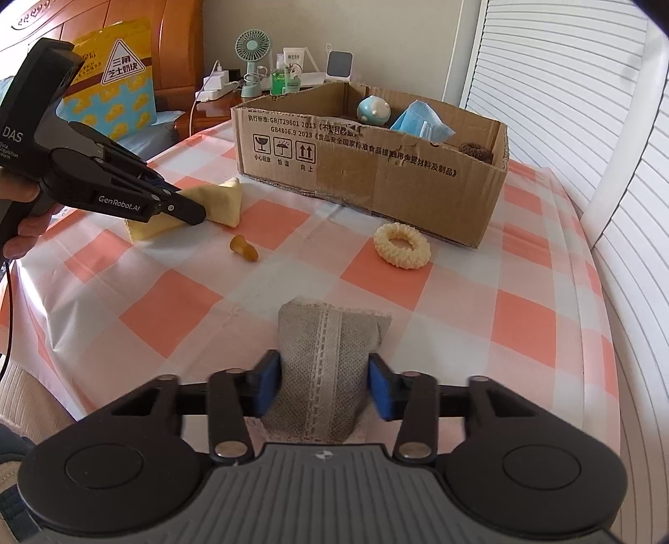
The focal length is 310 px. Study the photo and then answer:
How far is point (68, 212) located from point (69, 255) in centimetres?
8.7

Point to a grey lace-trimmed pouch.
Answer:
[326, 364]

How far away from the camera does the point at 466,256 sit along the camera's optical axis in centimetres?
23.9

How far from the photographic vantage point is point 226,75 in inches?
28.40

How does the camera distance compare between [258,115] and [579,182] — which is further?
[579,182]

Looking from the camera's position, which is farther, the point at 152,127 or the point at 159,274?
the point at 152,127

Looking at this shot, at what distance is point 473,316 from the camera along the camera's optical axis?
195 mm

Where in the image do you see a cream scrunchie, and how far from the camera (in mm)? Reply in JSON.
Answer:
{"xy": [402, 245], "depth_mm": 241}

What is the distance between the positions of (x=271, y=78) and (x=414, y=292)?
0.791m

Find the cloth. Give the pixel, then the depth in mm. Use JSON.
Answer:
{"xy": [222, 203], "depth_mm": 237}

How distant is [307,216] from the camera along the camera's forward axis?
26.1 cm

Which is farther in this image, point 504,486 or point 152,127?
point 152,127

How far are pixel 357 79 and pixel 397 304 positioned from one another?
962 millimetres

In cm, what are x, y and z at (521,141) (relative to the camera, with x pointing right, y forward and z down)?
(43.2, 53.8, -32.1)

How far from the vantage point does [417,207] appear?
0.236 meters

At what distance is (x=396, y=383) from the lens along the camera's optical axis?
0.101m

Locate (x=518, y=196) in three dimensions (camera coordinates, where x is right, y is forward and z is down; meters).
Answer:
(0.240, 0.327, -0.112)

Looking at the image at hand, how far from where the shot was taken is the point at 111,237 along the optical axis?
9.12 inches

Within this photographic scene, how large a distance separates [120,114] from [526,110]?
94.5 cm

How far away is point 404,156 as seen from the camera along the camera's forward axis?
21.4cm
